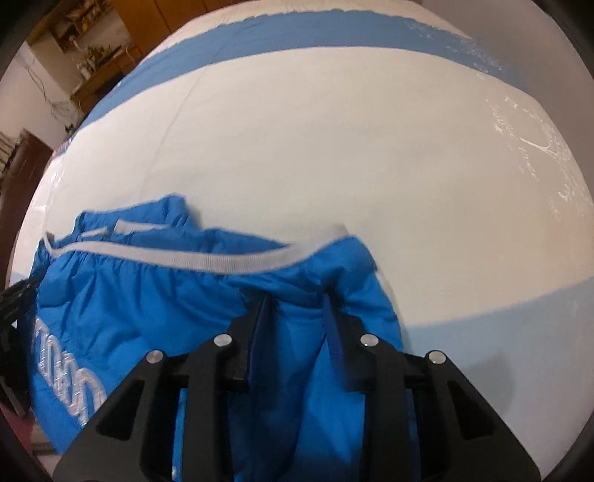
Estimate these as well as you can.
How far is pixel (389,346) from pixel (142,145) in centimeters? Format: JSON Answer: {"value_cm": 30.8}
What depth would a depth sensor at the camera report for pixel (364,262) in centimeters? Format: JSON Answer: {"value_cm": 11.5}
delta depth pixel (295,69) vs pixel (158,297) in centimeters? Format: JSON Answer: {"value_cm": 8.8}
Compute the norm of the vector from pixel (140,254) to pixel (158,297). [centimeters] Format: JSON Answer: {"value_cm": 3.6}
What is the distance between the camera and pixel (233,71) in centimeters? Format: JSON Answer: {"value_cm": 23.4}
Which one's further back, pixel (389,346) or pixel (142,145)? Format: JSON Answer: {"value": "pixel (142,145)"}
